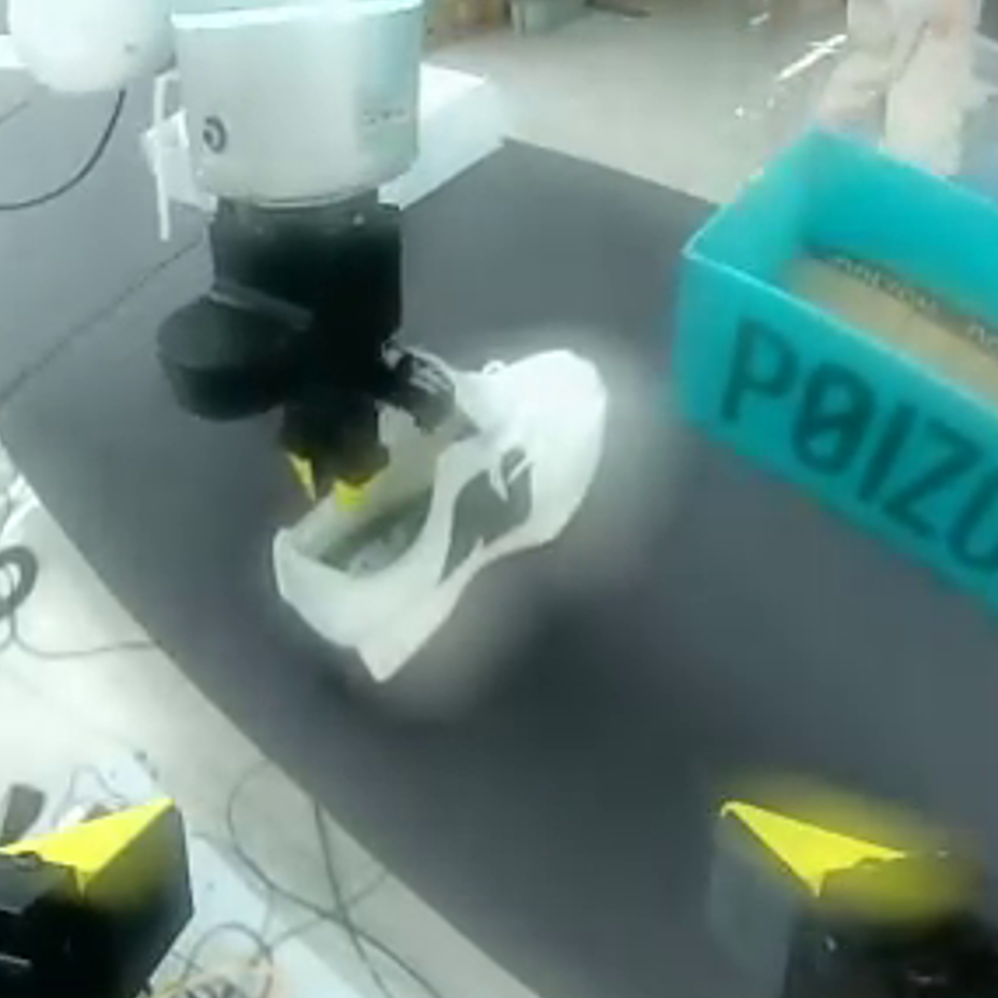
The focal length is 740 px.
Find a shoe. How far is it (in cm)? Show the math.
Pixel: (379, 565)
Opposite edges: (402, 439), (504, 559)
Apparent size = √((504 − 402)² + (559 − 439)²) = 157 px
Actual size ≈ 10.5 cm
Distance = focal length × actual size / apparent size = 740 × 10.5 / 157 = 49.5 cm
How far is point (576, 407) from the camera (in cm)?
51.5
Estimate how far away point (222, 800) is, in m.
1.197
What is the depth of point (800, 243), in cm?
64.2
